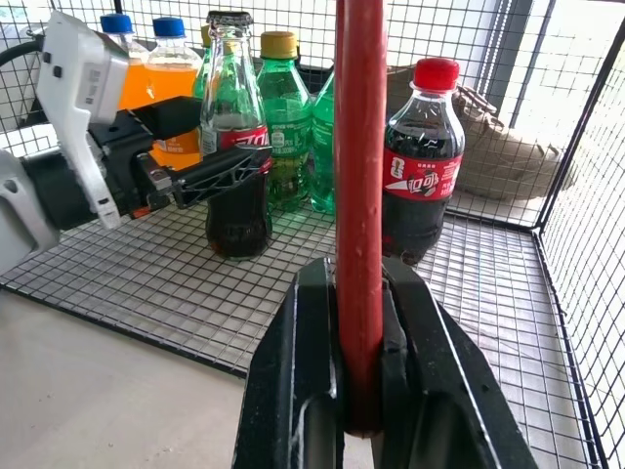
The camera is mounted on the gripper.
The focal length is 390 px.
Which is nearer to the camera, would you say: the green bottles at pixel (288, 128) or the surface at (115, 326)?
The surface at (115, 326)
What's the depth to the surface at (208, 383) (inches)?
About 8.6 inches
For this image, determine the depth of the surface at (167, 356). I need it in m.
About 0.233 meters
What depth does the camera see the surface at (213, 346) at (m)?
About 0.238 meters
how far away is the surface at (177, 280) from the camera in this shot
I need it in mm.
About 288 millimeters
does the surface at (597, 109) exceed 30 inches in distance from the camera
No
